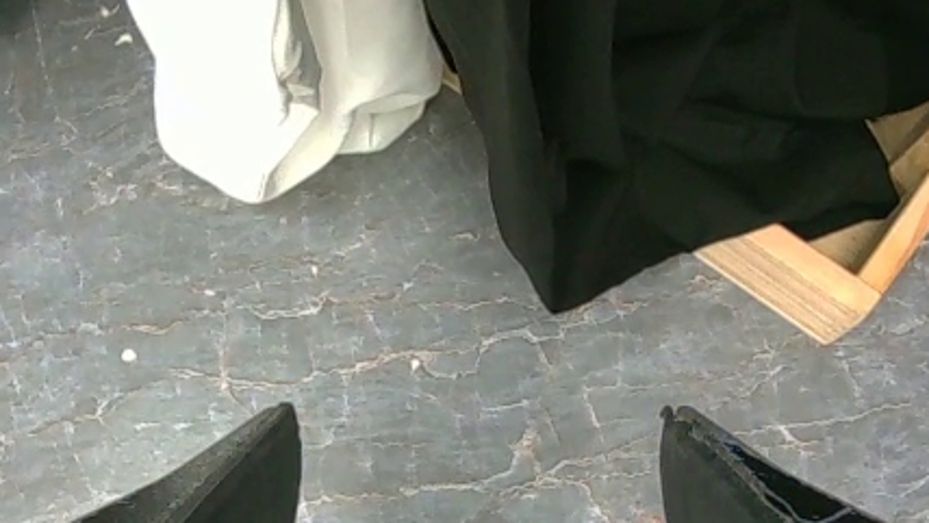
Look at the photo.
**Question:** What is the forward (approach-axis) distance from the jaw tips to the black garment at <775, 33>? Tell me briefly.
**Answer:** The black garment at <775, 33>: 324 mm.

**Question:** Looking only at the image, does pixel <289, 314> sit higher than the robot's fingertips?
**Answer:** Yes.

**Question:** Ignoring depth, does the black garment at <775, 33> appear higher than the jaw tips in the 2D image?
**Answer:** Yes.

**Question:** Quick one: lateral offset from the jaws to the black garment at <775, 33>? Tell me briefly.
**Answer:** I'd say 155 mm right.

